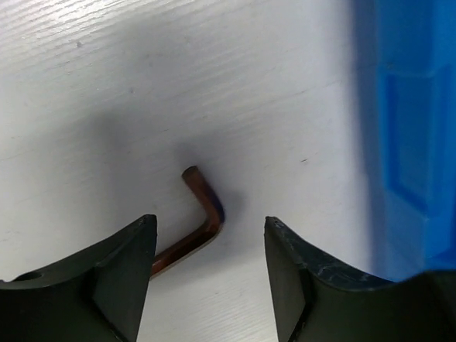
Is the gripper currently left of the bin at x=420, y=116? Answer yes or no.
yes

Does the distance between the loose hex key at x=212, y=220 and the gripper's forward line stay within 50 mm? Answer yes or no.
yes

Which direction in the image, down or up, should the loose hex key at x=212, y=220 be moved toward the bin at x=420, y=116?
up

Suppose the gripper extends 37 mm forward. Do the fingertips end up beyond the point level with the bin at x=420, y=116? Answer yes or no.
yes

